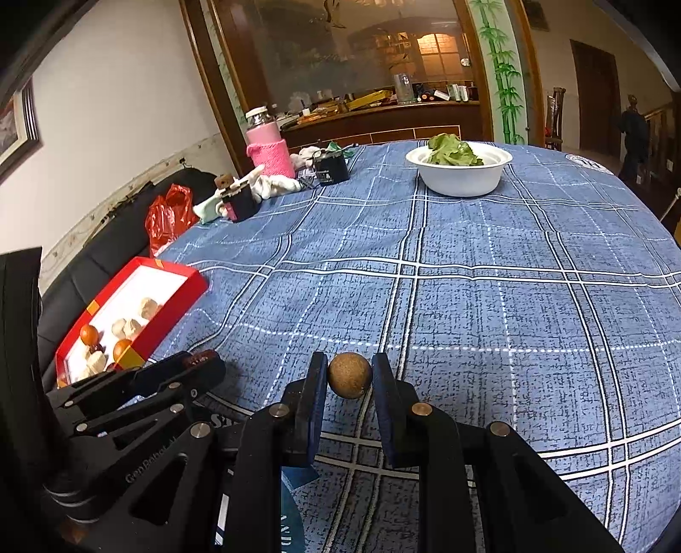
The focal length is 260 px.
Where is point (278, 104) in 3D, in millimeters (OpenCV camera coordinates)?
(-425, -1159, 1262)

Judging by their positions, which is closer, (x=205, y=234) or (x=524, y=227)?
(x=524, y=227)

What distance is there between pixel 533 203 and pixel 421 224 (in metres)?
0.17

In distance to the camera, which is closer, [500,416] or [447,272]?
[500,416]

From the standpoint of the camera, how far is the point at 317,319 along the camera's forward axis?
20.7cm

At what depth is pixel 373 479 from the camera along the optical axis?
0.363 feet

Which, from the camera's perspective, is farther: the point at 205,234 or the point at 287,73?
the point at 287,73

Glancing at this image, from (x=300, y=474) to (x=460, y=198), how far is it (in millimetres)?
342

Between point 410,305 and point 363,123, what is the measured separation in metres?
1.13

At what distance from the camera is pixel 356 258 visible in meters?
0.25

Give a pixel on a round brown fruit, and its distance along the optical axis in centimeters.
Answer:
(349, 374), 11.2 centimeters

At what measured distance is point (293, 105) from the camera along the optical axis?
1.22 metres

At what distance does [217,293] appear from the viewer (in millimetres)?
271

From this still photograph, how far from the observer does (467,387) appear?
0.446ft

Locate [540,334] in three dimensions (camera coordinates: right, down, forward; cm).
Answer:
(13.4, 2.9, 14.5)

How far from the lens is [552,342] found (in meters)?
0.14

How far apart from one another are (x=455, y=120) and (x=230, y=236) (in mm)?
1027

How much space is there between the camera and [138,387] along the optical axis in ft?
0.40
